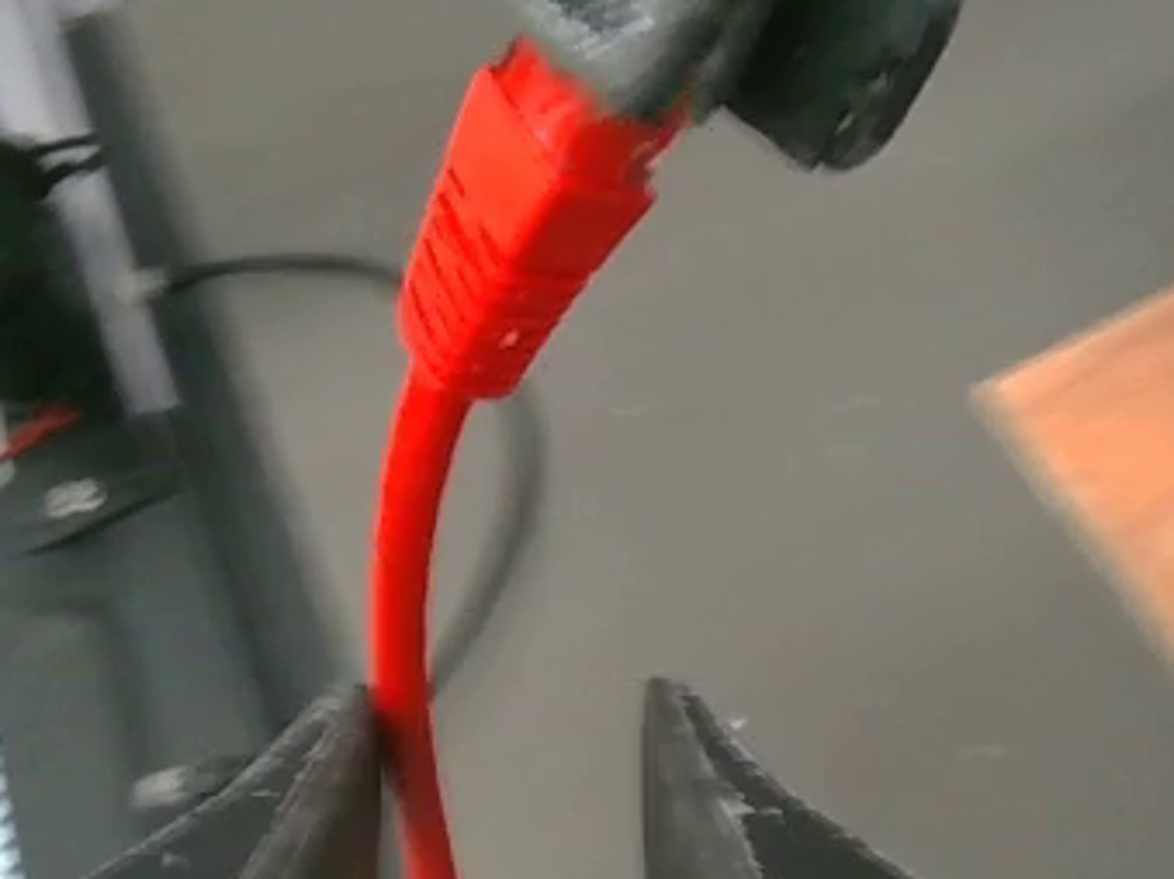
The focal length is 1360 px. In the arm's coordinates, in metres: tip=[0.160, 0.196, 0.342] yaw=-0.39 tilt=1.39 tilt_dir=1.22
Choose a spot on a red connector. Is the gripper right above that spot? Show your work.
Red connector: pixel (541, 178)
Going straight down, the gripper lands at: (513, 710)
Offset right in the picture ≈ 0.017 m
Offset up in the picture ≈ 0.012 m
Picture right, in the arm's axes = (cos(yaw), sin(yaw)) = (cos(-0.39), sin(-0.39)) = (0.925, -0.380)
Picture up, in the arm's axes = (-sin(yaw), cos(yaw)) = (0.380, 0.925)
Move = offset right · picture right + offset up · picture up = 0.017 · (0.925, -0.380) + 0.012 · (0.380, 0.925) = (0.020, 0.005) m
Goal = tip + move = (0.160, 0.196) + (0.020, 0.005) = (0.180, 0.201) m
Length of the move = √(0.020² + 0.005²) = 0.021 m
Lined up (within 0.02 m)? 0.021 ≥ 0.02, so no
